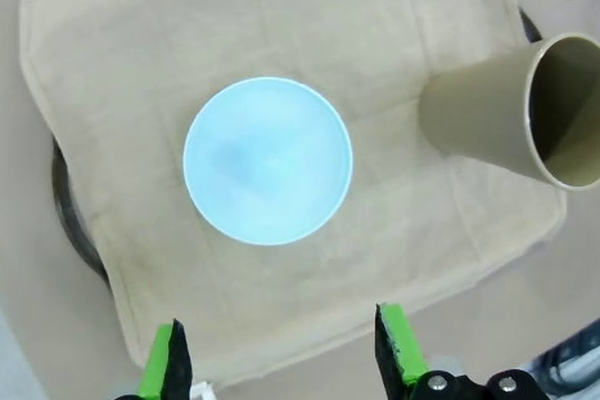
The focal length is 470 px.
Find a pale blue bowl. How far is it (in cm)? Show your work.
Position in the image: (267, 149)
Opposite edges: (267, 77), (267, 245)
Span in the image = 245 − 77 = 168 px
Actual span ≈ 11.6 cm
Depth = focal length × actual span / span in the image = 470 × 11.6 / 168 = 32.5 cm
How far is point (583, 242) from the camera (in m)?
0.438
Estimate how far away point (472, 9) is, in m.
0.368
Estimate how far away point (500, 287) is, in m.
0.430
